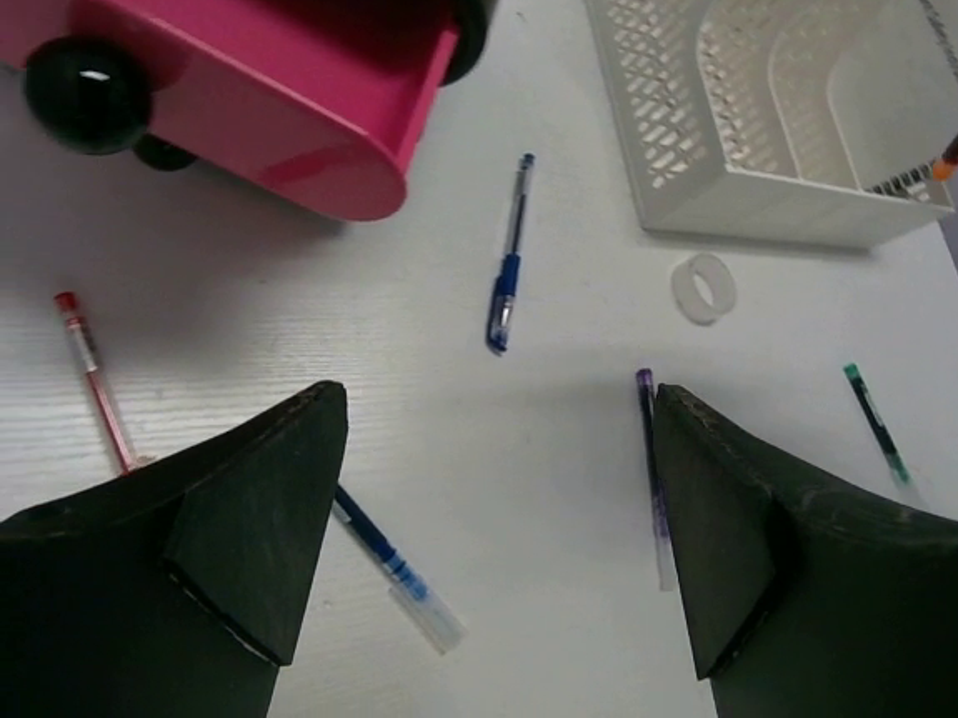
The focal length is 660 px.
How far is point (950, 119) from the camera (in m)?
0.53
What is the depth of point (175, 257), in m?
0.32
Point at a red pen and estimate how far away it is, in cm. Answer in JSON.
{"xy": [84, 344], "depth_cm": 28.6}
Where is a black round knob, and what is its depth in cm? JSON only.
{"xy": [87, 92], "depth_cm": 17.1}
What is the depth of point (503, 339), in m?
0.40
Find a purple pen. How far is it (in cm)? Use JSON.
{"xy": [645, 375], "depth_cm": 45.3}
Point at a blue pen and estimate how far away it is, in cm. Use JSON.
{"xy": [412, 593], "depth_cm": 32.5}
